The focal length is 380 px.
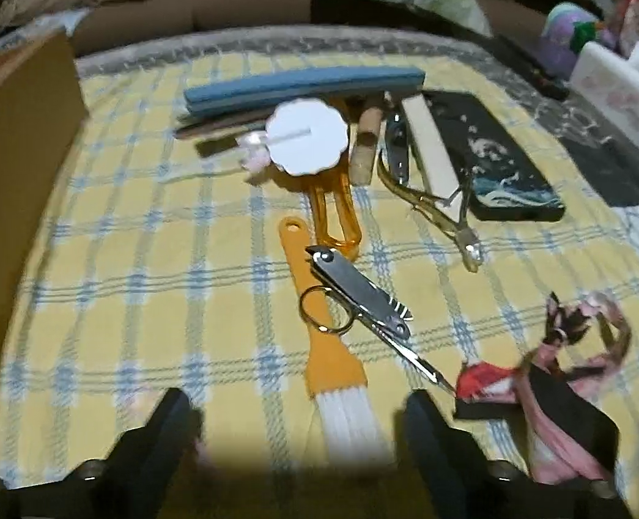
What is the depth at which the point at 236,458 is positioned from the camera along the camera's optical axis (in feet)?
0.382

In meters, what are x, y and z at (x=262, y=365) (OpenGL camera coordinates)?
(-0.022, -0.041, -0.141)

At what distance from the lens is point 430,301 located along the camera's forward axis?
0.166 metres

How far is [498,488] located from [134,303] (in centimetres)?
15.5

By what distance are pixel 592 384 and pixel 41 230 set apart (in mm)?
302

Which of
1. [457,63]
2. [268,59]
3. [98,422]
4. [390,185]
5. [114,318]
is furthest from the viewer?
[457,63]

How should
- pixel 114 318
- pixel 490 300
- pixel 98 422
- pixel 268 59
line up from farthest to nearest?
1. pixel 268 59
2. pixel 490 300
3. pixel 114 318
4. pixel 98 422

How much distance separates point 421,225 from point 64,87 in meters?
0.263

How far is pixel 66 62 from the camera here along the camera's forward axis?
0.209m

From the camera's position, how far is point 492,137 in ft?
0.847

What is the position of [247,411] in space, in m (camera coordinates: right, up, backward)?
(-0.026, -0.055, -0.128)

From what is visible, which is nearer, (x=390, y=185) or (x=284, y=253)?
(x=284, y=253)

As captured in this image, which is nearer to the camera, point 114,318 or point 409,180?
point 114,318

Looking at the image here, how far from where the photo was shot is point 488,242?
0.193m

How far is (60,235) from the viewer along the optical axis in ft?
0.583

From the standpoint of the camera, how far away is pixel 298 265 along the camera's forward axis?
172 millimetres

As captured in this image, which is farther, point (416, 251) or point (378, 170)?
point (378, 170)

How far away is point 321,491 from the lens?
111 millimetres

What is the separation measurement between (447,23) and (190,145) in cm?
88.1

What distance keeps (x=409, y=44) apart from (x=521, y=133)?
0.228m

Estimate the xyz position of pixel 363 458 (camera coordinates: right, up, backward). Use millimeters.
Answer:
(16, -70, -120)

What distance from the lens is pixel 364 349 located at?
0.488 ft

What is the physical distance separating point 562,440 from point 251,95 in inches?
9.01
